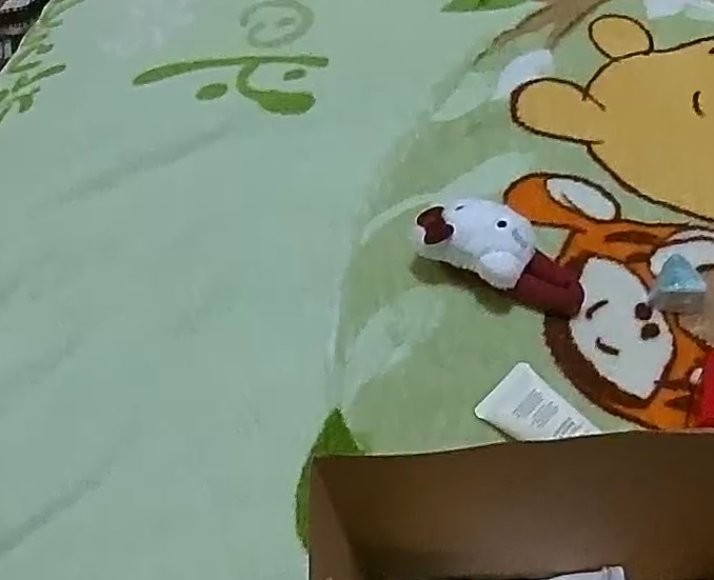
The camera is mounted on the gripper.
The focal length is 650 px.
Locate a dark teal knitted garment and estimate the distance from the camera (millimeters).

not visible

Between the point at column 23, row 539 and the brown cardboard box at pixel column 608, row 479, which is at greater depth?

the point at column 23, row 539

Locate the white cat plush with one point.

column 481, row 242

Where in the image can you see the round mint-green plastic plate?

no round mint-green plastic plate visible

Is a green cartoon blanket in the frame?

yes

